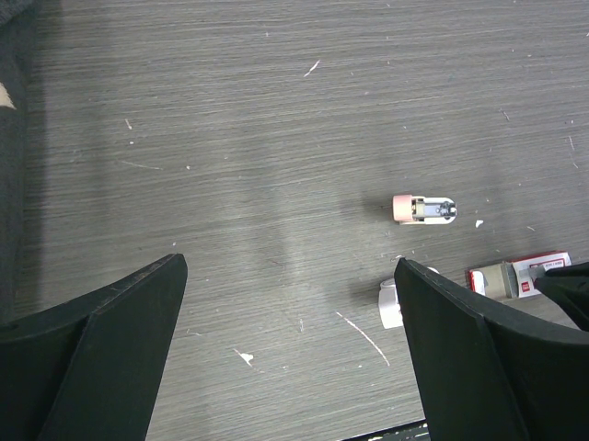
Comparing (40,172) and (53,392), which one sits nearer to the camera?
(53,392)

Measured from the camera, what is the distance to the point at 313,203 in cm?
36.0

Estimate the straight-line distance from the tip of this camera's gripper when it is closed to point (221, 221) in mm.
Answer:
207

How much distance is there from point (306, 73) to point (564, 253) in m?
0.34

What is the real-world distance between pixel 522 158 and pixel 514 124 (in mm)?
39

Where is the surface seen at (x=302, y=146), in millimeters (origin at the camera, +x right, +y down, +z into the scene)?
(8, -75, 361)

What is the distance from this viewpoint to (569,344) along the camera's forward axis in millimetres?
58

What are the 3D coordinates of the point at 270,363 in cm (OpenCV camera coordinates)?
(-2.4, 13.6, 34.5)

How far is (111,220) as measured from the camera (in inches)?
12.89

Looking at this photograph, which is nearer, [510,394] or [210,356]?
[510,394]

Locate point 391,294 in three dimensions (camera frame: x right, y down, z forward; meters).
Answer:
(0.095, 0.071, 0.352)

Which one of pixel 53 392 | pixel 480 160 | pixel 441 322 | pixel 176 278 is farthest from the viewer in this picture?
pixel 480 160

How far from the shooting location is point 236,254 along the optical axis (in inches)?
13.57

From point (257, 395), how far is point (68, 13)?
0.40 meters

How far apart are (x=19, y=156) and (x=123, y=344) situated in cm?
25.0

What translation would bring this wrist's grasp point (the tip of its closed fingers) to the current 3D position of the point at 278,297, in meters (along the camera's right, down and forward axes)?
(-0.014, 0.056, 0.200)

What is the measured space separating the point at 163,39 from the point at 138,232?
0.613 ft

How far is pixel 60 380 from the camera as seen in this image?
7.0cm

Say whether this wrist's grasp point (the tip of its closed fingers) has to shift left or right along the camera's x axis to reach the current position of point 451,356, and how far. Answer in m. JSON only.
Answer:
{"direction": "right", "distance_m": 0.044}

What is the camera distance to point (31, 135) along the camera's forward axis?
12.55 inches

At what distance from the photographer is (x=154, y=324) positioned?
0.379 feet

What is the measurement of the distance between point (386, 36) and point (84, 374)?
40.8 cm

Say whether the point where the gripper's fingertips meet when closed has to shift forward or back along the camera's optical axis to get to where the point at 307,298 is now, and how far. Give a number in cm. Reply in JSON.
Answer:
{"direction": "forward", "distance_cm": 20.5}

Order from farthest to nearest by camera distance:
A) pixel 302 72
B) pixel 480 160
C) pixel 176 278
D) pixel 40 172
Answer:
pixel 480 160
pixel 302 72
pixel 40 172
pixel 176 278

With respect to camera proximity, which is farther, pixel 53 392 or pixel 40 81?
pixel 40 81

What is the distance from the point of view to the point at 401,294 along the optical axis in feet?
0.46

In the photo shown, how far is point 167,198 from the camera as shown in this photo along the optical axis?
336 millimetres
